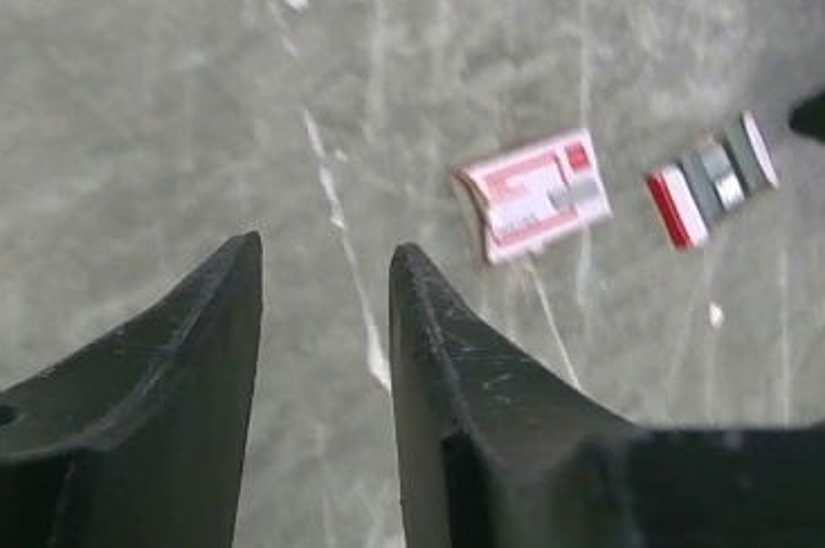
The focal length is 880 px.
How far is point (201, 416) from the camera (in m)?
0.091
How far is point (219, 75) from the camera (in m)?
0.317
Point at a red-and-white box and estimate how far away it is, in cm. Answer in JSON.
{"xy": [538, 192], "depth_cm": 35.8}
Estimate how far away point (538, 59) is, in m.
0.383
